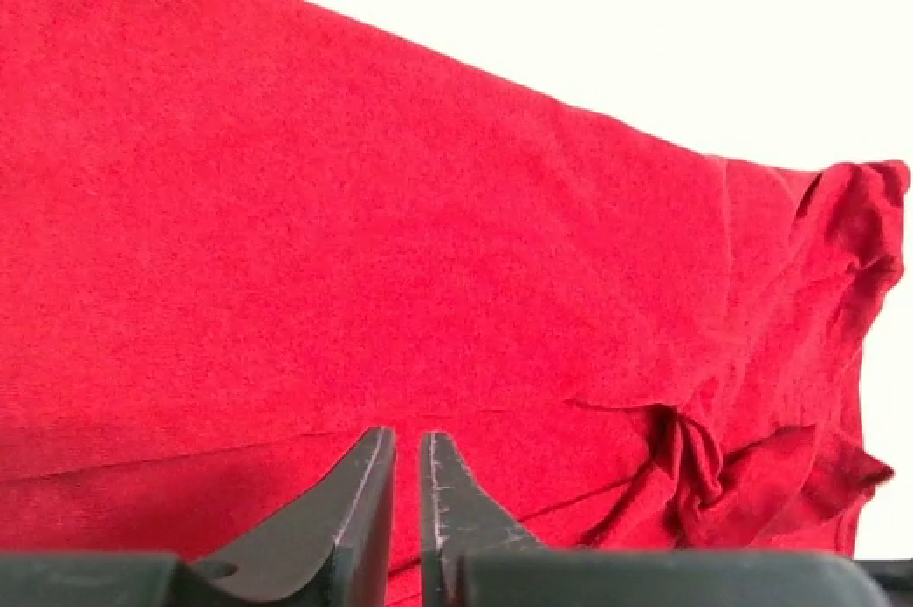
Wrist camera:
In the approach direction, what's the distance between the fingertips and the red cloth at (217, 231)? -> 0.056 metres
How far to the side of the end effector does the red cloth lie? -> 0.050 metres left
